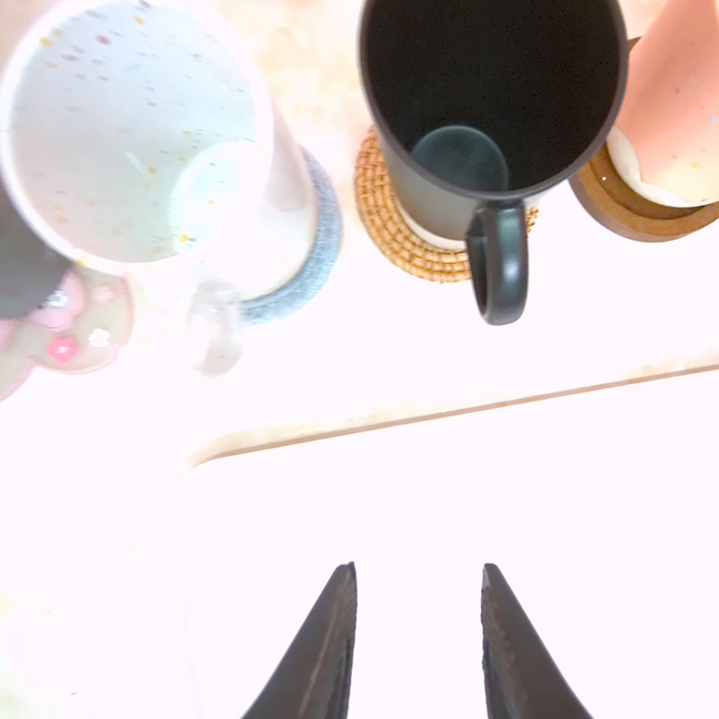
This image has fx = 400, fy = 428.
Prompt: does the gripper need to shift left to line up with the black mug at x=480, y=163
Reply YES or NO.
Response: NO

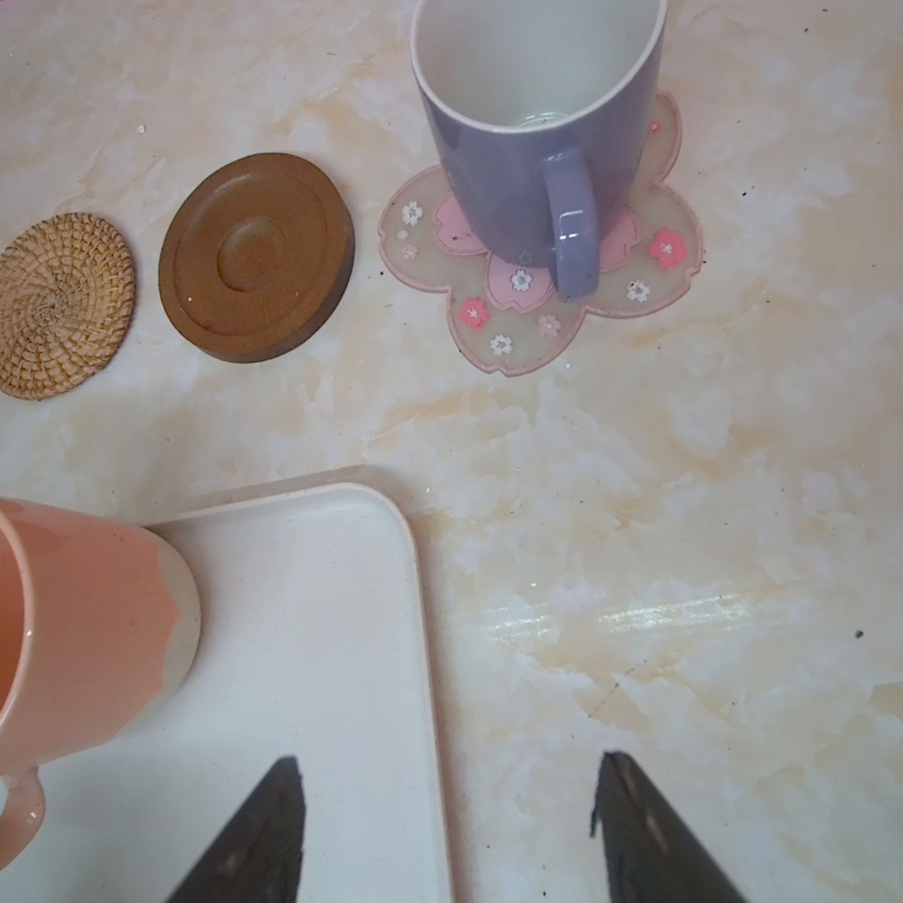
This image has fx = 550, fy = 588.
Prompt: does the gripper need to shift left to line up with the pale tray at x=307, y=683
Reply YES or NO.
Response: YES

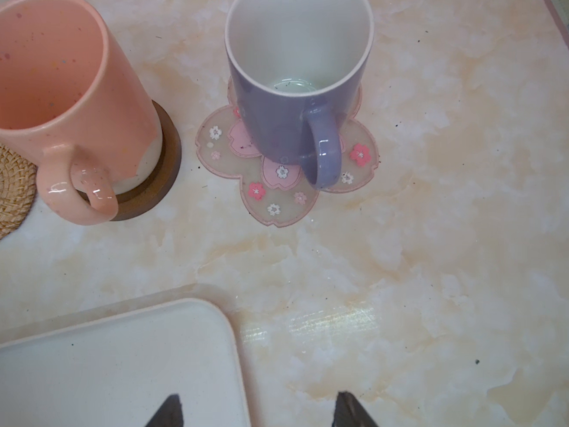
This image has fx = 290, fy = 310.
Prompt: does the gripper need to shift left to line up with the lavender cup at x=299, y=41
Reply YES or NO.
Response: NO

